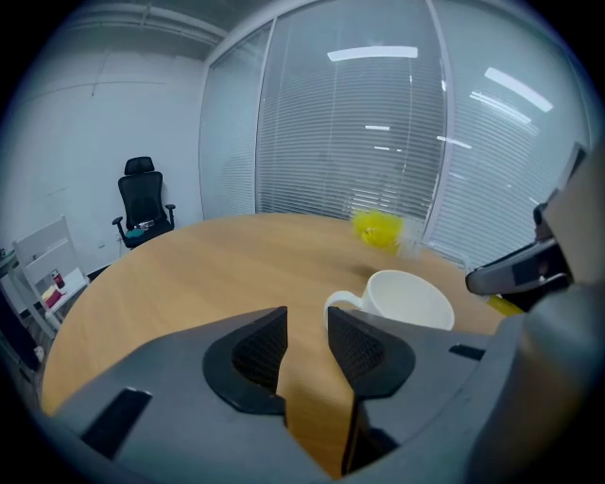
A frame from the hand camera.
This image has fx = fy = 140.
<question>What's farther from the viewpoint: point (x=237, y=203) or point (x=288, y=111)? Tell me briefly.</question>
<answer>Looks like point (x=237, y=203).</answer>
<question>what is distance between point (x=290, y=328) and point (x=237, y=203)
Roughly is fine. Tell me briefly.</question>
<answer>I get 121 centimetres.</answer>
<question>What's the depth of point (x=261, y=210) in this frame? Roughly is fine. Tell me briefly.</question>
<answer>Approximately 105 centimetres.</answer>
